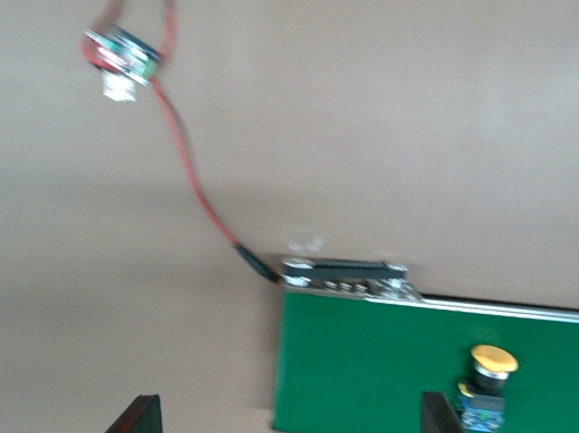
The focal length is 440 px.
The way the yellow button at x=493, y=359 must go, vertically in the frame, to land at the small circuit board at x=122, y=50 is up.
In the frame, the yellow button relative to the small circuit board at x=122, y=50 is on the right.
